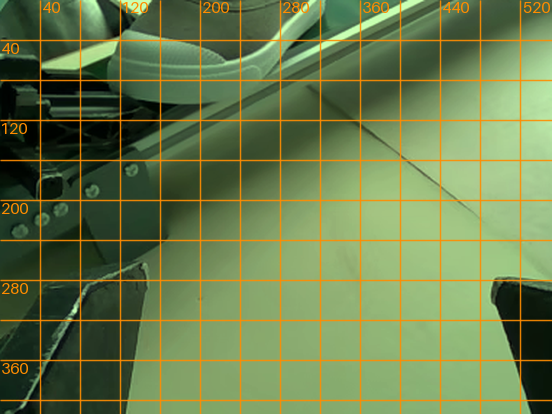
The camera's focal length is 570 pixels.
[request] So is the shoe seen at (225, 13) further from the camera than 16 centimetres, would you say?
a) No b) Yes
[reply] b
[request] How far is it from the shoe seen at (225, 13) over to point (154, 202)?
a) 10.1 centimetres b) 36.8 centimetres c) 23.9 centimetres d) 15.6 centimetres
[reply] a
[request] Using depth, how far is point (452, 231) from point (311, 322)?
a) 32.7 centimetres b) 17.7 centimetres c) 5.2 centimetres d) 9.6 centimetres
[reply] d
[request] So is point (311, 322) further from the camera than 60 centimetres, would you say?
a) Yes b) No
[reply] b
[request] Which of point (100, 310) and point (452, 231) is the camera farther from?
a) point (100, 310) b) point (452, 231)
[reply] b
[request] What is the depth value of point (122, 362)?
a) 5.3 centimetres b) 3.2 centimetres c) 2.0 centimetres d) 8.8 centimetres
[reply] d
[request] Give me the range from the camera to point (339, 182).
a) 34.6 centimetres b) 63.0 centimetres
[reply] a
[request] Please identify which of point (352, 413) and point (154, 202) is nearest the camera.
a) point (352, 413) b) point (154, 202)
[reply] a
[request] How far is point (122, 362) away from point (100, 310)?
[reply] 1.4 centimetres
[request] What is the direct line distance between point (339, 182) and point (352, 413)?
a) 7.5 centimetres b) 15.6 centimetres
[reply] b
